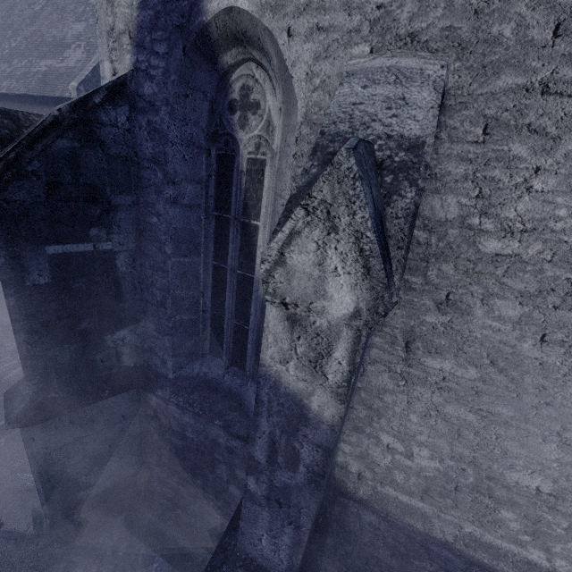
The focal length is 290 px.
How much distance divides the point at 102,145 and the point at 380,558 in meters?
5.11

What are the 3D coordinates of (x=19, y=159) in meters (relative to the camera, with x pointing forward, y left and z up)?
(2.47, 2.31, 1.09)

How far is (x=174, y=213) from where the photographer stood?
10.1 feet

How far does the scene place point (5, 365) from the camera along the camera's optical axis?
6.73 m

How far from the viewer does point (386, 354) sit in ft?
8.25

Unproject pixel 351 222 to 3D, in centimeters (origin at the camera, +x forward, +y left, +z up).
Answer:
(113, -26, 25)

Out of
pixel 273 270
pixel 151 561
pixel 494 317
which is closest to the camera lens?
pixel 273 270

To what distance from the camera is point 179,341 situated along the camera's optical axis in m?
3.71

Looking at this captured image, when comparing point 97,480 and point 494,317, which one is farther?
point 97,480

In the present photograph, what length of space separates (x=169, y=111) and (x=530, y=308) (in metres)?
3.41

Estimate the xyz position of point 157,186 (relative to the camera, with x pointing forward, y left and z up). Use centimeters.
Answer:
(303, 136, 106)

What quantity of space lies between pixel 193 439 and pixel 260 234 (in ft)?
9.40

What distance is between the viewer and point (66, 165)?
2689mm

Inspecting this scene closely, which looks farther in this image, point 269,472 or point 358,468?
point 358,468

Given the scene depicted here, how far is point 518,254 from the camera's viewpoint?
1919mm

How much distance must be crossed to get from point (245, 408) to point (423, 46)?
3706mm

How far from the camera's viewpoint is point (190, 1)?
2.33 m

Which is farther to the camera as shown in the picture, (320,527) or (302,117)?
(320,527)

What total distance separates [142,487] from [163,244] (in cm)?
407

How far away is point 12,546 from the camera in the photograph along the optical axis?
3984 mm

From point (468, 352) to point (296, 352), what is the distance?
1.59m

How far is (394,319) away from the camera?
7.86 ft

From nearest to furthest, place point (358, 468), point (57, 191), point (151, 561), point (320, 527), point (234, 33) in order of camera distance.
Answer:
point (234, 33)
point (320, 527)
point (57, 191)
point (358, 468)
point (151, 561)
